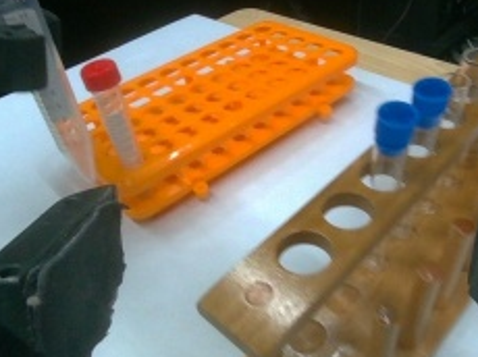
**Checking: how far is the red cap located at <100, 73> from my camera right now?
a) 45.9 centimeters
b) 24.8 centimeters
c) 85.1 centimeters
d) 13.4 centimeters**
b)

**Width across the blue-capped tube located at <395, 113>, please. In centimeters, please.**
1.3 centimeters

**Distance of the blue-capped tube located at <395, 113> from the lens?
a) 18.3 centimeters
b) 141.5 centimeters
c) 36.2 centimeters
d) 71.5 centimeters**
a)

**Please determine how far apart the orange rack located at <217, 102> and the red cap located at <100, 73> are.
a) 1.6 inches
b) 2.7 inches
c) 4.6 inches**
c)

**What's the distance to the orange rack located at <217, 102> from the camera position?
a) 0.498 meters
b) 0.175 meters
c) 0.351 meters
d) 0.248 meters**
c)

